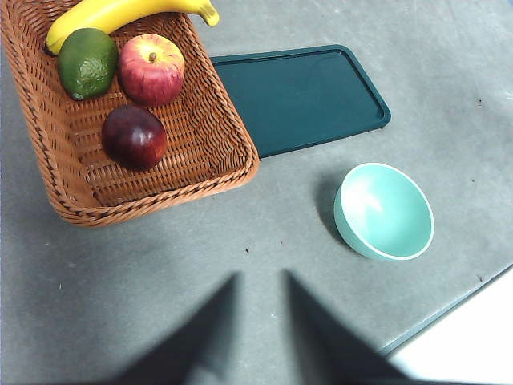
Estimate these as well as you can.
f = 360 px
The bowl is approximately 0.119 m in width.
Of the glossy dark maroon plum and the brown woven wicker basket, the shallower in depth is the glossy dark maroon plum.
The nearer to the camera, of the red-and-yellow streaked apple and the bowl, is the red-and-yellow streaked apple.
